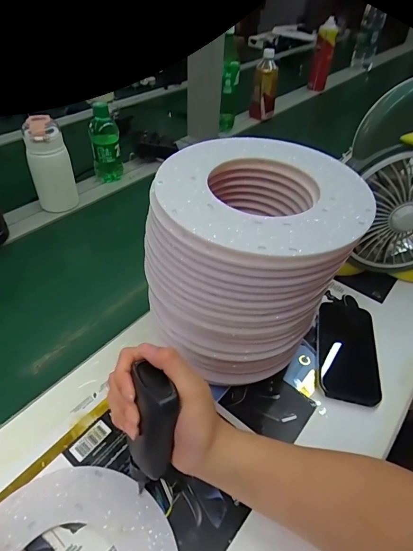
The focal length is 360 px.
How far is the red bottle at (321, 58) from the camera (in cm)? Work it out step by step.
Endpoints: (332, 16), (315, 91)
True span: about 30.6 cm
Span in pixels = sqrt((332 - 315)^2 + (91 - 16)^2) = 77 px
Depth = focal length * true span / span in pixels = 360 * 30.6 / 77 = 143.1 cm
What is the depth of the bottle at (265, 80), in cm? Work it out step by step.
Endpoints: (268, 47), (260, 121)
True span: about 23.3 cm
Span in pixels = sqrt((268 - 260)^2 + (121 - 47)^2) = 74 px
Depth = focal length * true span / span in pixels = 360 * 23.3 / 74 = 113.4 cm
